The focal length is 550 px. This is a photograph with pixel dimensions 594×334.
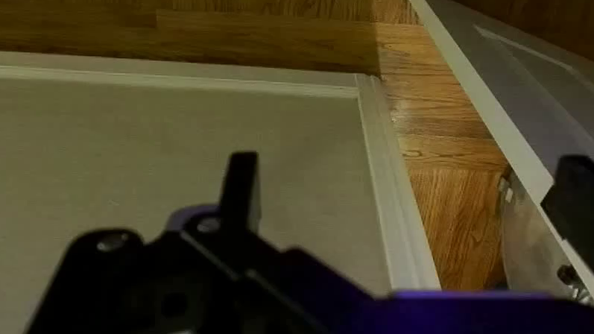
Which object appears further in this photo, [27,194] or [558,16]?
[558,16]

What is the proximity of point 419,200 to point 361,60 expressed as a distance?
0.508 metres

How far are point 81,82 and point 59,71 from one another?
67 mm

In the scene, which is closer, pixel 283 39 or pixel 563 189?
pixel 563 189

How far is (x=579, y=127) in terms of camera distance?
0.753 metres

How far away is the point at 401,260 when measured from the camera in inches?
33.20

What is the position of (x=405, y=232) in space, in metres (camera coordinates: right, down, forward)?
(0.177, 0.107, 0.901)

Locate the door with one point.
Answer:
[542, 76]

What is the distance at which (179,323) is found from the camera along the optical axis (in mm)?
119

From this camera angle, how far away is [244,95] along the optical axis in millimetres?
1343

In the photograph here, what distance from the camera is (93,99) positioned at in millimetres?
1273

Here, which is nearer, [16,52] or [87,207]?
[87,207]

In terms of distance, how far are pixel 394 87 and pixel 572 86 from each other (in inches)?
22.17

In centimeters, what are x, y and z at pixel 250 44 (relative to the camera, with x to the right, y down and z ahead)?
(-12.4, -32.6, 143.5)

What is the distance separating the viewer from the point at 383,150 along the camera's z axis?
1133 mm

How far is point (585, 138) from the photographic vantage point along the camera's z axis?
720 mm

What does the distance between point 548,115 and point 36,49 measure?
1282 millimetres

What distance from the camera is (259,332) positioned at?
99mm
